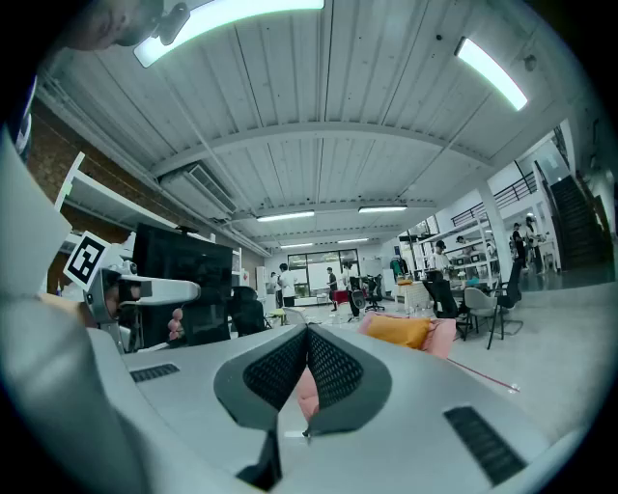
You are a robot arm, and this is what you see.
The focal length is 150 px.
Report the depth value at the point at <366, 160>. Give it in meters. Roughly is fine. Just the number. 2.0
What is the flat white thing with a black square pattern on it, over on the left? A printed fiducial marker
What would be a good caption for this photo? Gripper's fisheye view of a busy workshop
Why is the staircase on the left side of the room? The staircase is actually on the right side of the room.
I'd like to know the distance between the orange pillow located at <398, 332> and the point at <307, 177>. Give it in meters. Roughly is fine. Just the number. 2.5
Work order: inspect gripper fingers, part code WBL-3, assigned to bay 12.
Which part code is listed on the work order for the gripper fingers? The part code listed is WBL-3.
